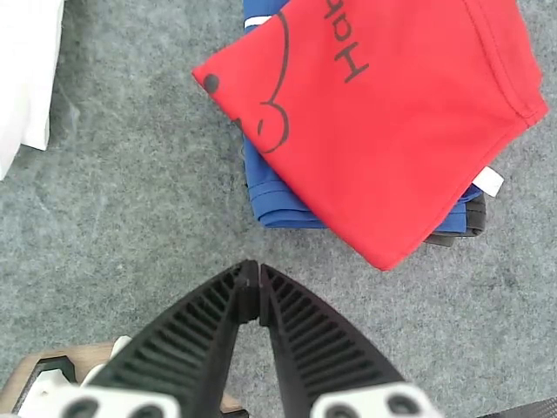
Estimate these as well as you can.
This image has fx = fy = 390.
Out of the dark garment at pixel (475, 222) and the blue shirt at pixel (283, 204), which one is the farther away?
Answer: dark garment
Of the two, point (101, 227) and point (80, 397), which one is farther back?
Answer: point (101, 227)
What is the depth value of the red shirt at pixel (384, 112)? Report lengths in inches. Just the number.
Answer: 8.7
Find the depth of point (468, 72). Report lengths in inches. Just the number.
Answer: 9.0
